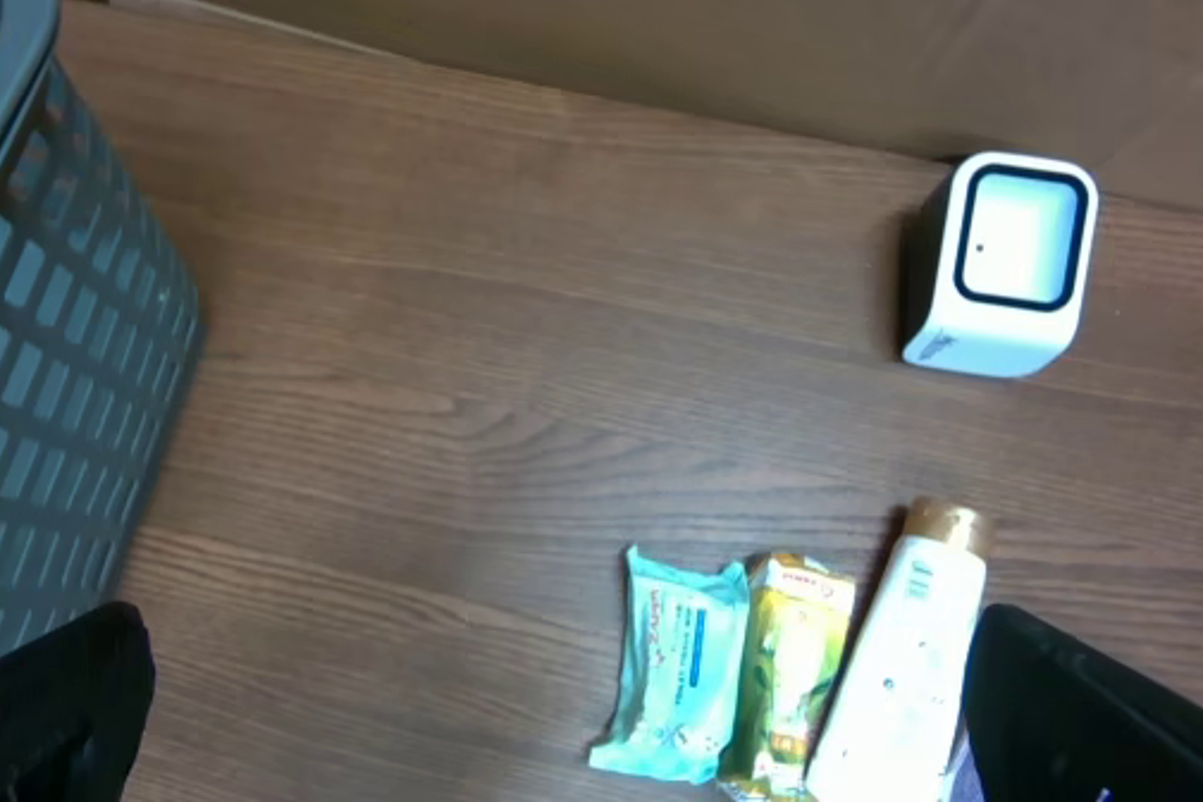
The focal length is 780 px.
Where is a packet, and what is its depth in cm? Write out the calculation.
Pixel: (688, 607)
Edge pixels: (623, 659), (736, 677)
Span in the image = √((736 - 623)² + (677 - 659)²) = 114 px
Physical span ≈ 6.5 cm
Depth = focal length · physical span / span in the image = 780 · 6.5 / 114 = 44.5 cm
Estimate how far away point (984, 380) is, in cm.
52.3
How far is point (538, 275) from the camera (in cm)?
54.3
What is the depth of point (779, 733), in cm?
40.9
